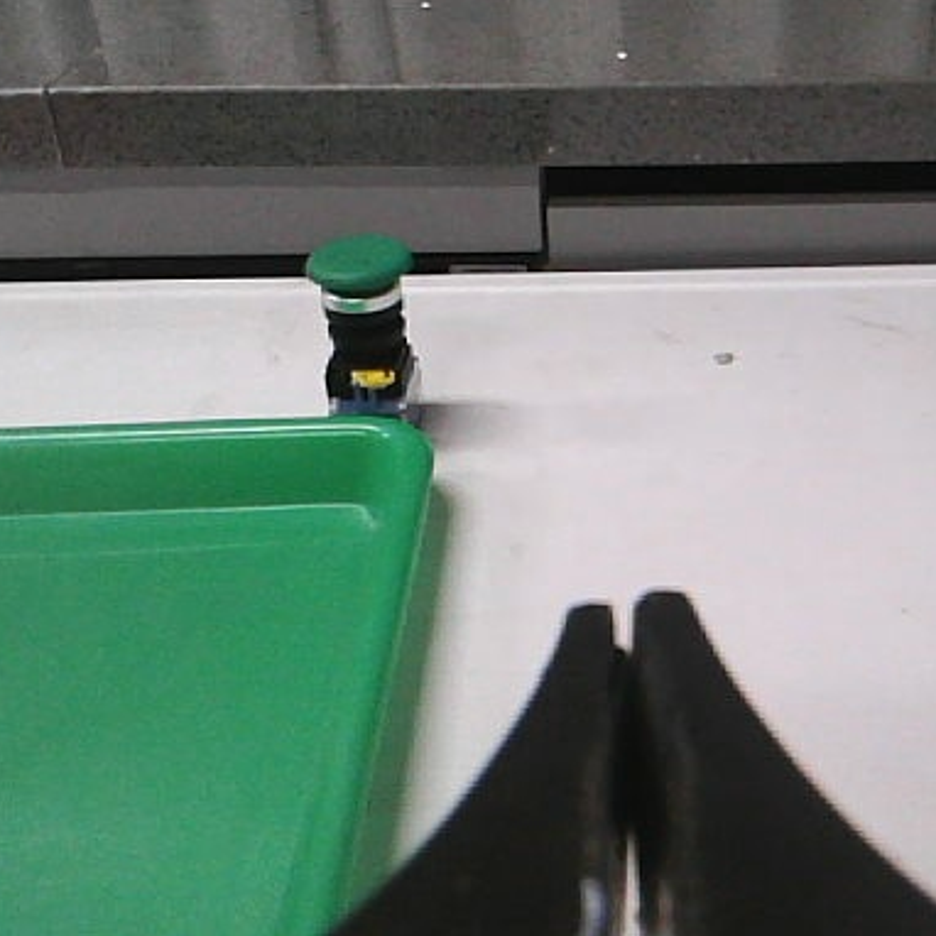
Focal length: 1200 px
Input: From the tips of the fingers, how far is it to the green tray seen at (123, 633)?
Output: I'd put it at 30.3 centimeters.
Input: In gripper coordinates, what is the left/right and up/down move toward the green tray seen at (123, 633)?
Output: Shift 15.6 centimeters left and 13.8 centimeters down.
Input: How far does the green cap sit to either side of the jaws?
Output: Best guess: 9.7 centimeters left.
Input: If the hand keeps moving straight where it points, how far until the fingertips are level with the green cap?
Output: It's 31.7 centimeters.
